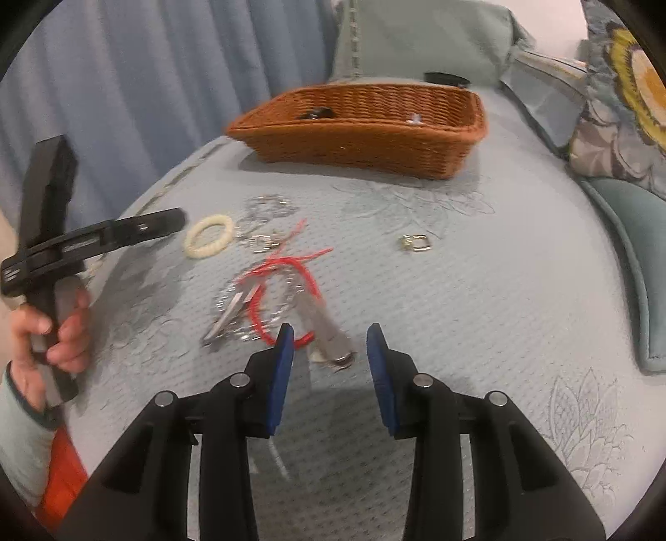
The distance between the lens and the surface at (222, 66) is 51.0 cm.
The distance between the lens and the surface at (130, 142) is 39.4 cm.
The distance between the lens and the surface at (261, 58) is 62.5 cm.
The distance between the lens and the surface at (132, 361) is 14.7 cm.
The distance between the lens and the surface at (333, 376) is 12.4 cm.
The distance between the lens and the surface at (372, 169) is 24.3 cm.
